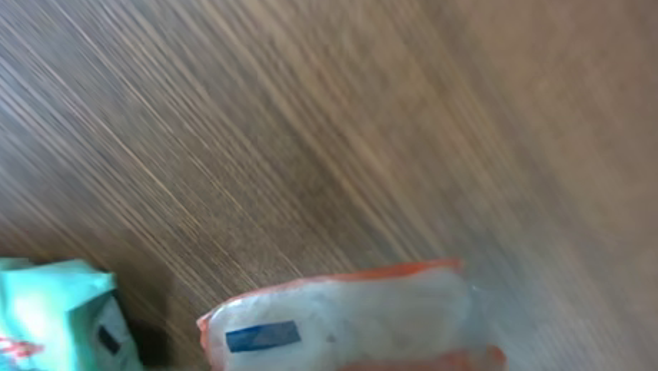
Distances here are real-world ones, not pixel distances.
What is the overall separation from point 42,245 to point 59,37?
0.069m

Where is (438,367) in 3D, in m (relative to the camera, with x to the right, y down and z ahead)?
(0.016, 0.027, 0.067)

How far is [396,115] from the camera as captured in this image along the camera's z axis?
0.155 m

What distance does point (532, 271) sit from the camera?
0.172 m

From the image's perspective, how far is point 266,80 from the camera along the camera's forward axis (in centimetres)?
15.1

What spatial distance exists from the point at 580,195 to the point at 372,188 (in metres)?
0.077

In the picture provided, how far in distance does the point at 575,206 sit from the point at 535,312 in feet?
0.147

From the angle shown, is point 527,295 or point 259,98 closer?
point 259,98

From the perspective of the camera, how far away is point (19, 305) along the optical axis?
0.420ft

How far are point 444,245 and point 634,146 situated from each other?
7.6 centimetres

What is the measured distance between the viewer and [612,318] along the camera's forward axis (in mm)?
179

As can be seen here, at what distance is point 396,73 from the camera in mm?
152

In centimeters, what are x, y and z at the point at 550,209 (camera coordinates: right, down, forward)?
(8.1, 0.9, 16.6)

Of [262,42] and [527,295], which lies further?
[527,295]

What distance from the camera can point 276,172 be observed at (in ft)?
0.519

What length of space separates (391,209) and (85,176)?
10.3cm

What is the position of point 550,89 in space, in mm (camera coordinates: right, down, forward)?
(75, -32, 155)

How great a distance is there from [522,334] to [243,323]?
0.145 meters

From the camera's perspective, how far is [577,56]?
15.2cm

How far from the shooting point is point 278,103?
0.501 feet
